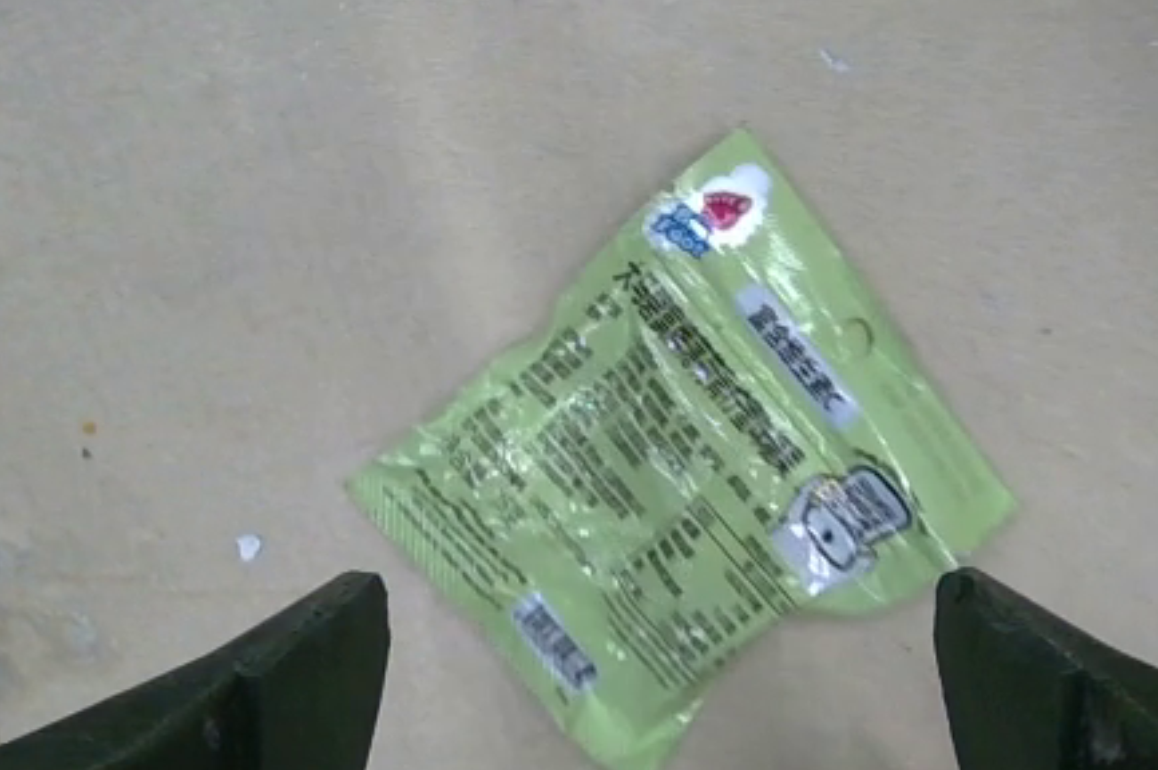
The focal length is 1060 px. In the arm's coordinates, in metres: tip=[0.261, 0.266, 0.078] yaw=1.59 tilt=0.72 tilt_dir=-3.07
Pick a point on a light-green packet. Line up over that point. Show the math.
Light-green packet: at (691, 453)
Where the gripper would land: (674, 513)
Offset right in the image ≈ 0.003 m
Offset up in the image ≈ 0.011 m
Image right, in the arm's axes = (cos(yaw), sin(yaw)) = (cos(1.59), sin(1.59)) = (-0.019, 1.000)
Image up, in the arm's axes = (-sin(yaw), cos(yaw)) = (-1.000, -0.019)
Move = offset right · image right + offset up · image up = 0.003 · (-0.019, 1.000) + 0.011 · (-1.000, -0.019) = (-0.011, 0.003) m
Target = tip + move = (0.261, 0.266) + (-0.011, 0.003) = (0.250, 0.269) m
Length of the move = √((-0.011)² + 0.003²) = 0.011 m
Lined up before the move (within 0.02 m)? 0.011 < 0.02, so yes
